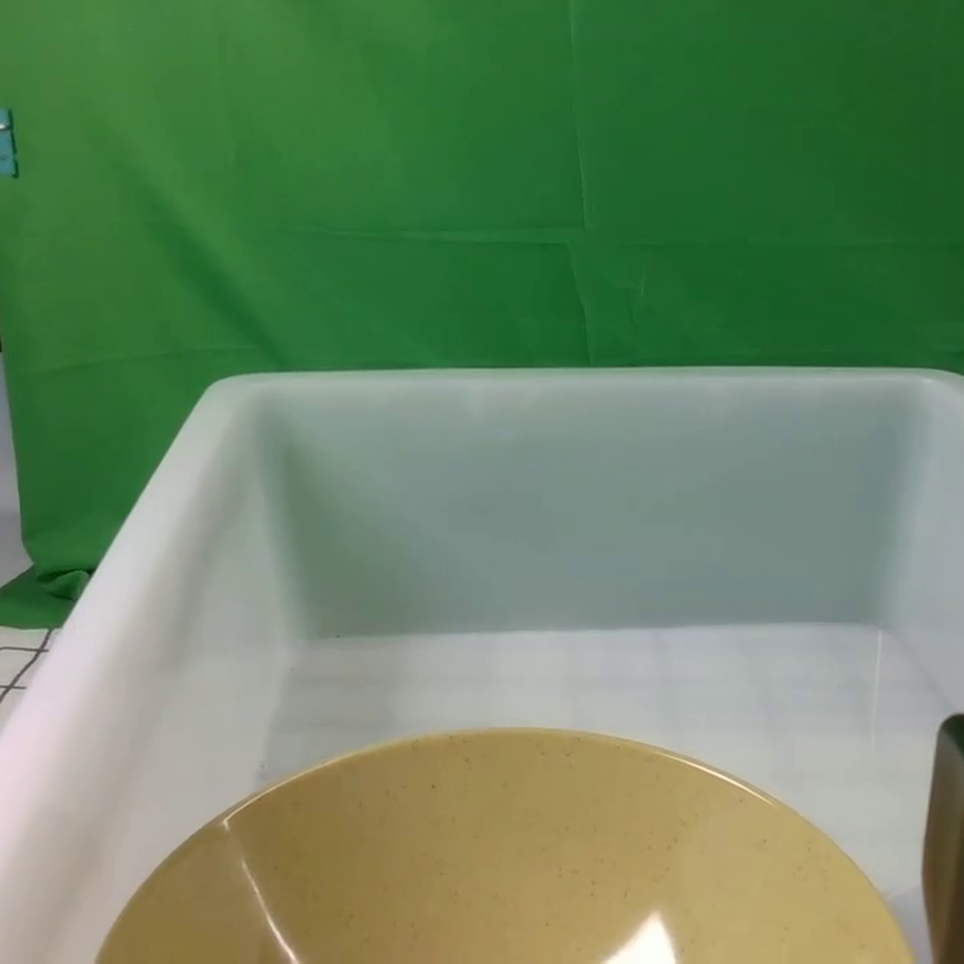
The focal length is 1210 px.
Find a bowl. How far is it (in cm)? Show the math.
Pixel: (478, 845)
Endpoints: (180, 846), (837, 846)
Apparent span = 837 - 180 = 657 px
Real span ≈ 20.6 cm
Distance from the camera = focal length × real span / apparent span = 1210 × 20.6 / 657 = 37.9 cm
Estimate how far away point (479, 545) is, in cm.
67.1
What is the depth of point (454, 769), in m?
0.432
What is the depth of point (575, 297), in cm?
66.9
